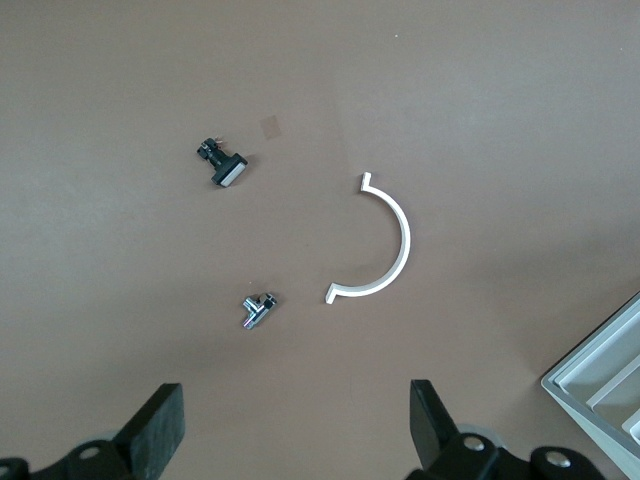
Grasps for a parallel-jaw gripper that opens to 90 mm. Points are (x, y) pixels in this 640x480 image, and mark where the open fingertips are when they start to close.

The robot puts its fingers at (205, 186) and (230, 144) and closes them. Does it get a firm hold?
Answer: Yes

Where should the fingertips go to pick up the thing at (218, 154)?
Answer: [[206, 183], [230, 147]]

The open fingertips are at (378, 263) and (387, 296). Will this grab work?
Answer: Yes

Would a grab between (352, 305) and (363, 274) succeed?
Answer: Yes

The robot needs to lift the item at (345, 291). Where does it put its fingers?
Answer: [[391, 251], [412, 257]]

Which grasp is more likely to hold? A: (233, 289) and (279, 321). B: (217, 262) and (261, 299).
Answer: A

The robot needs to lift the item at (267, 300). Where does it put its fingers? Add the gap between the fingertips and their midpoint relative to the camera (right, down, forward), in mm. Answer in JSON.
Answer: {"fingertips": [[241, 292], [268, 320]], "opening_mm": 57, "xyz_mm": [-100, 91, 570]}

